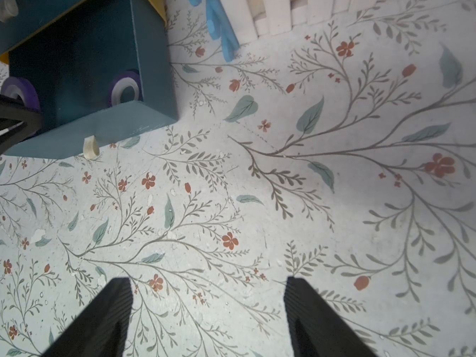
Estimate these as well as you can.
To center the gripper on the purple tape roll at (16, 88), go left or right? left
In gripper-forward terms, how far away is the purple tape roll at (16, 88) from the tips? Close to 17.5 cm.
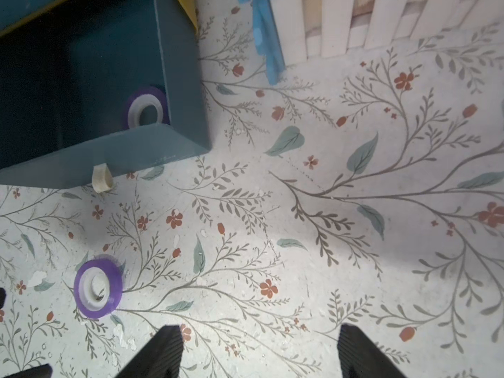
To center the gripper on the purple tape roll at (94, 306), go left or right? left
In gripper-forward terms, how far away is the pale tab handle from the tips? Close to 12.6 cm.
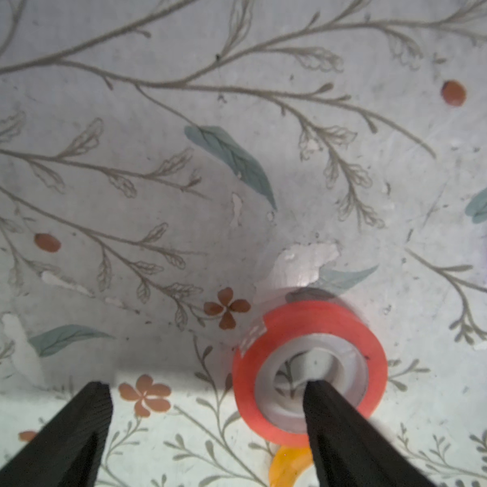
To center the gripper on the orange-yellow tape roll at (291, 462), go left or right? right
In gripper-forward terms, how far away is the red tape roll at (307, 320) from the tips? Close to 0.8 cm.
